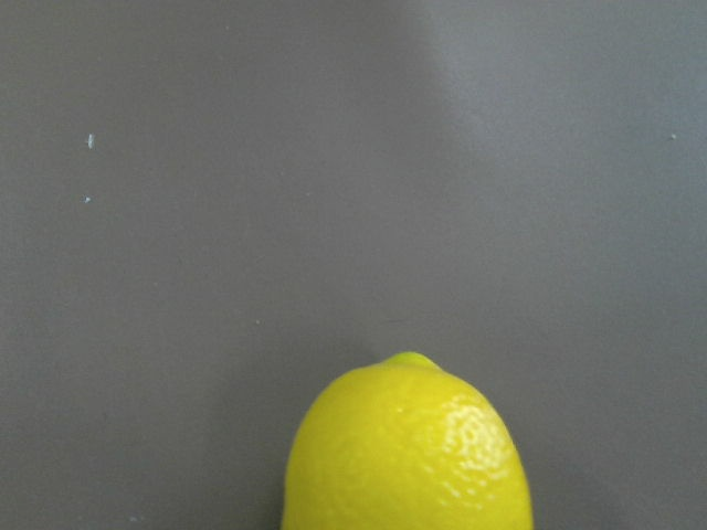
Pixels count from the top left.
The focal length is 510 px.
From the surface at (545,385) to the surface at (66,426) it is 7 in.
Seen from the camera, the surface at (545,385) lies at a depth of 7 in.
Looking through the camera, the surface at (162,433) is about 7 in away.
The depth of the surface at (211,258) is 8 in.
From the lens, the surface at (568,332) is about 8 in away.
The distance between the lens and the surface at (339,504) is 5 in.
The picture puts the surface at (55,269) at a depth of 8 in.
